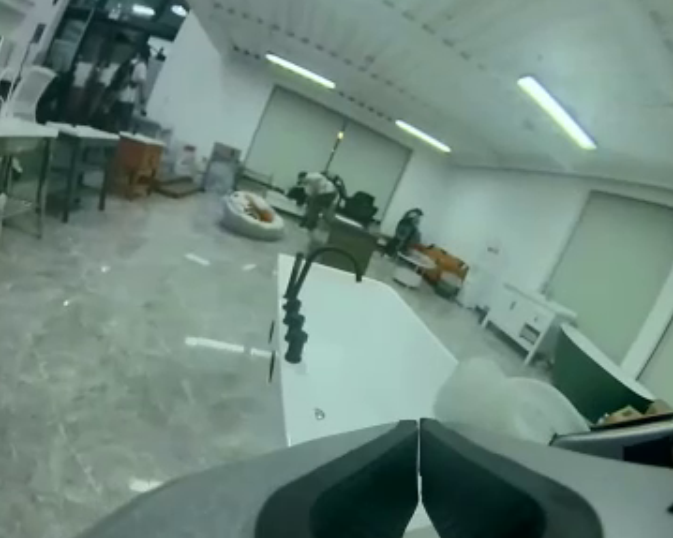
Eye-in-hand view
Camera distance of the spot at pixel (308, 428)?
Maybe 55.8 cm.
